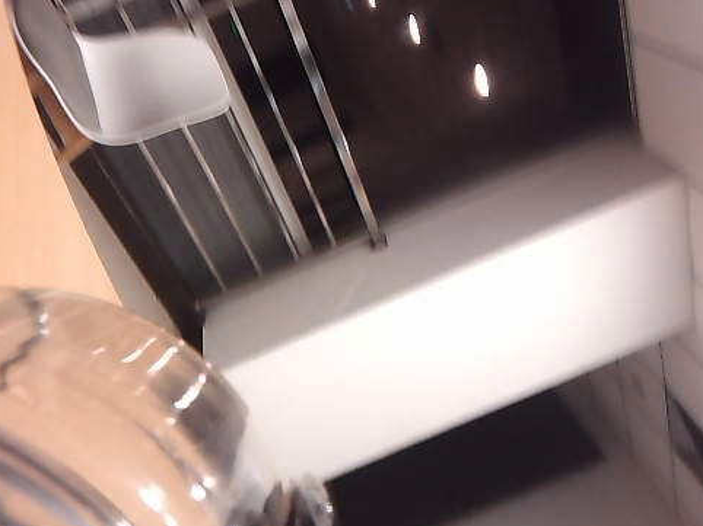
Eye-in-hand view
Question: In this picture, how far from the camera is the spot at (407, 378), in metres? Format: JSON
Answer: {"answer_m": 3.170}

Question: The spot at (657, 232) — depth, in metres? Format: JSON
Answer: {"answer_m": 3.022}

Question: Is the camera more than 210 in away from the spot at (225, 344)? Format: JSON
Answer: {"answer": false}

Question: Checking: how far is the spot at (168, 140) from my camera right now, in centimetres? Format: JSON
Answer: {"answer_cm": 281.6}

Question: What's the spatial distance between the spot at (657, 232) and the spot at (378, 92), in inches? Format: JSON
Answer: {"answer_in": 55.0}

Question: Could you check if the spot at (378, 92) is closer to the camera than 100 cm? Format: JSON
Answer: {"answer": false}

